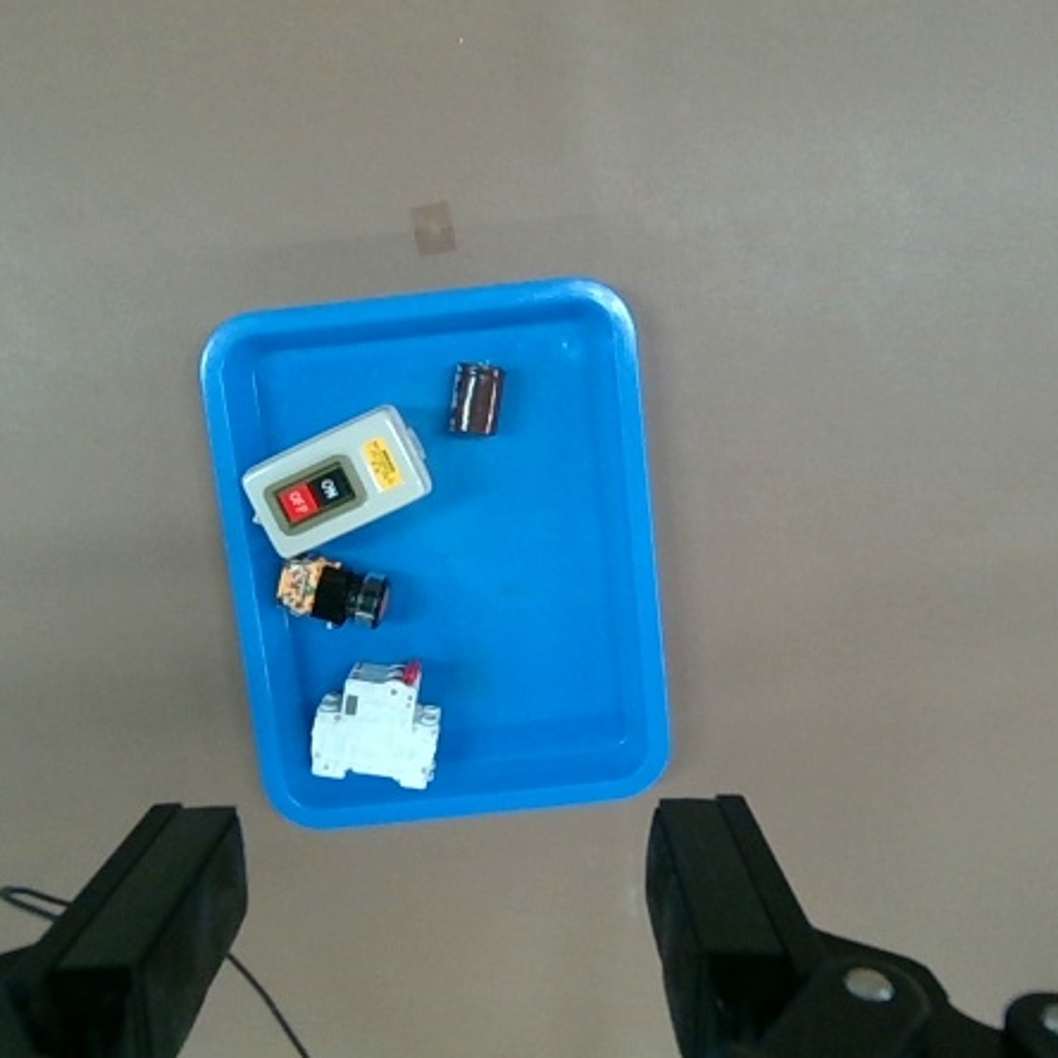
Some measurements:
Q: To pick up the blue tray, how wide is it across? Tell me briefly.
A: About 10.3in, judging by the image.
